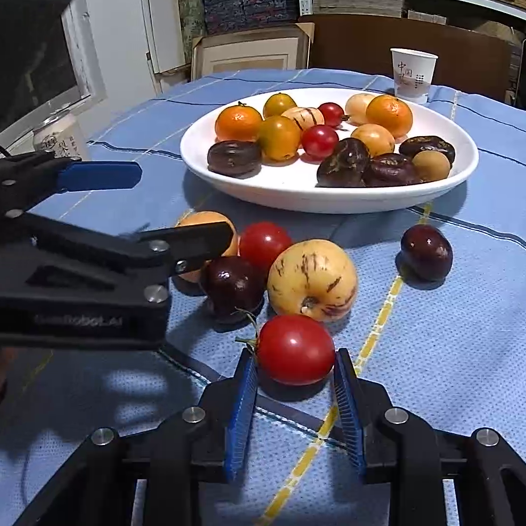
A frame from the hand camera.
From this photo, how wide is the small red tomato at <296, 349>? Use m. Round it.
I'd say 0.03 m.

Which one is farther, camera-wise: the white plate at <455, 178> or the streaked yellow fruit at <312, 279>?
Probably the white plate.

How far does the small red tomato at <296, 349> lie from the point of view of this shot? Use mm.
110 mm or so.

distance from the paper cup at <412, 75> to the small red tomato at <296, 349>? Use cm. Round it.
44 cm or so.

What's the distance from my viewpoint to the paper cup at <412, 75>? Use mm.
Estimated at 353 mm.

